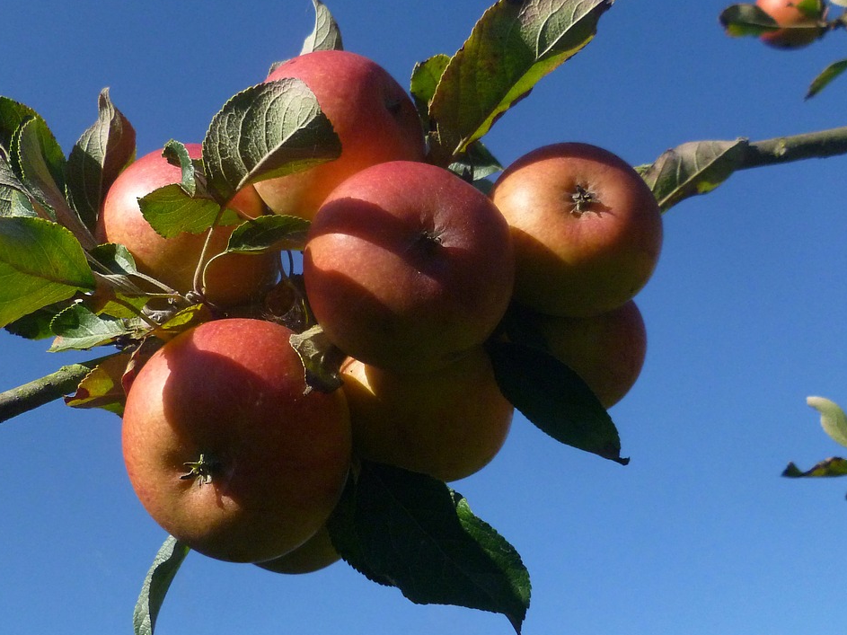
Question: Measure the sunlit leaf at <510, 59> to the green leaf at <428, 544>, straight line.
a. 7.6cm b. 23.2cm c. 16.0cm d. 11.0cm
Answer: c.

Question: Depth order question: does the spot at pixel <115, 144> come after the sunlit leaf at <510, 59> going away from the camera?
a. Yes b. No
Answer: a.

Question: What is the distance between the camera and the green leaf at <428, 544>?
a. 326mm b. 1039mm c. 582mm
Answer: a.

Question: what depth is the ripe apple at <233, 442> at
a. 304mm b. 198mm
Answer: a.

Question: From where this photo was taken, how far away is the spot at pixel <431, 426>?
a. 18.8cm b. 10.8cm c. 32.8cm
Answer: c.

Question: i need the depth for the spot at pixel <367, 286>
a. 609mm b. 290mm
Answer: b.

